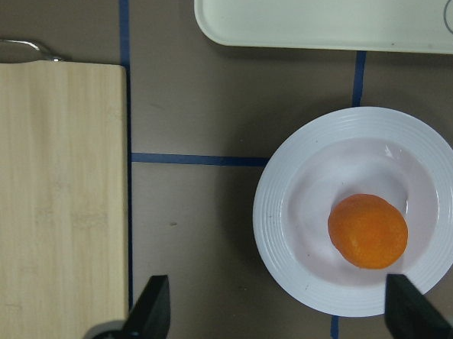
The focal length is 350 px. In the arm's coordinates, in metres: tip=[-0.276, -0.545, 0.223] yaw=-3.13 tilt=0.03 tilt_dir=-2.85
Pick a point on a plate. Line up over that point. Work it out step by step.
Plate: pixel (377, 151)
Going straight down, the gripper lands at: (255, 194)
Error right in the picture: about 0.127 m
Error up in the picture: about 0.040 m
Picture right, in the arm's axes = (cos(yaw), sin(yaw)) = (cos(-3.13), sin(-3.13)) = (-1.000, -0.012)
Picture up, in the arm's axes = (-sin(yaw), cos(yaw)) = (0.012, -1.000)
Move = error right * picture right + error up * picture up = 0.127 * (-1.000, -0.012) + 0.040 * (0.012, -1.000) = (-0.127, -0.042) m
New position = tip + move = (-0.276, -0.545) + (-0.127, -0.042) = (-0.403, -0.587) m
Distance to move = sqrt((-0.127)^2 + (-0.042)^2) = 0.134 m
Already lined up (within 0.02 m)? 0.134 >= 0.02, so no
